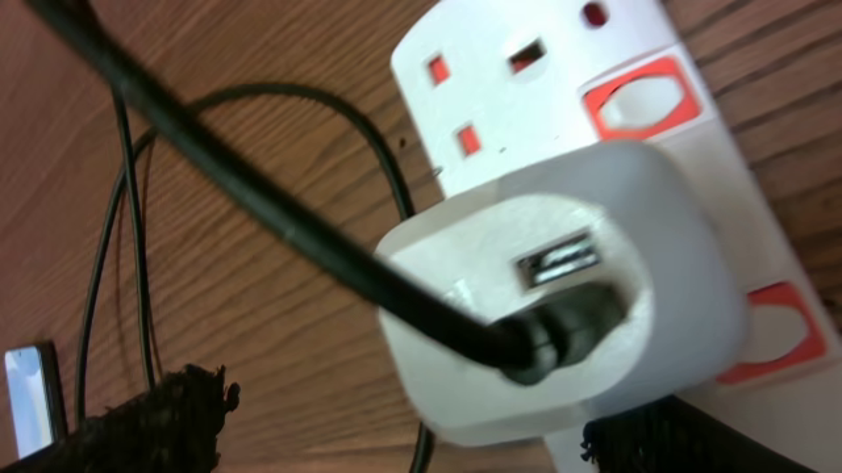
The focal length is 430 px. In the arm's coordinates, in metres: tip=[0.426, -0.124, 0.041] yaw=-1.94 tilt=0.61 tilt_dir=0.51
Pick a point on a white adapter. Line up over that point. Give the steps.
White adapter: pixel (592, 214)
Going straight down, the gripper lands at: (416, 391)
Offset right in the image ≈ 0.036 m
Offset up in the image ≈ 0.040 m
Image right, in the arm's axes = (cos(yaw), sin(yaw)) = (cos(-1.94), sin(-1.94)) = (-0.361, -0.933)
Image up, in the arm's axes = (-sin(yaw), cos(yaw)) = (0.933, -0.361)
Move = offset right × image right + offset up × image up = 0.036 × (-0.361, -0.933) + 0.040 × (0.933, -0.361) = (0.024, -0.048) m
Target = tip + move = (0.426, -0.124) + (0.024, -0.048) = (0.450, -0.172) m
Distance to move = √(0.024² + (-0.048)²) = 0.054 m
Lined up already (within 0.02 m)? 0.054 ≥ 0.02, so no
